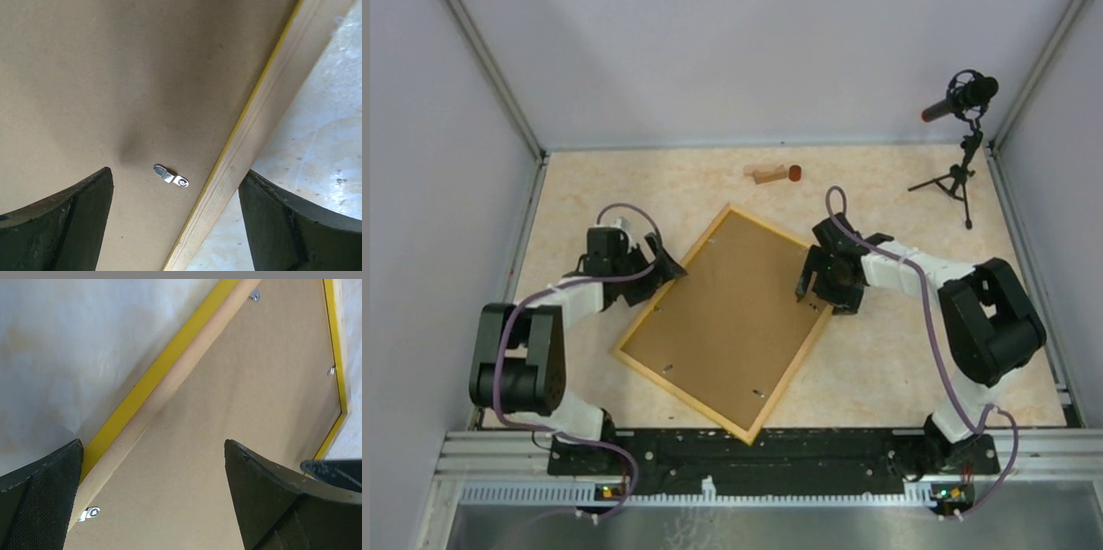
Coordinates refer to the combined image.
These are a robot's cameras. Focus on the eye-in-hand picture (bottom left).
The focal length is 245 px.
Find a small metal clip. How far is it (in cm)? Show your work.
Location: (92, 513)
Edges: (79, 516), (99, 509)
Size in the image = √((99 − 79)² + (516 − 509)²) = 21 px
Real size ≈ 1.4 cm
Depth = focal length × real size / size in the image = 245 × 1.4 / 21 = 16.3 cm
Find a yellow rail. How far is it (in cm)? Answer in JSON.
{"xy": [164, 386], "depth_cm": 16.8}
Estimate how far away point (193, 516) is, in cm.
24.3
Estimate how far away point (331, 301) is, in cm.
27.9
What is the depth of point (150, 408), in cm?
16.6
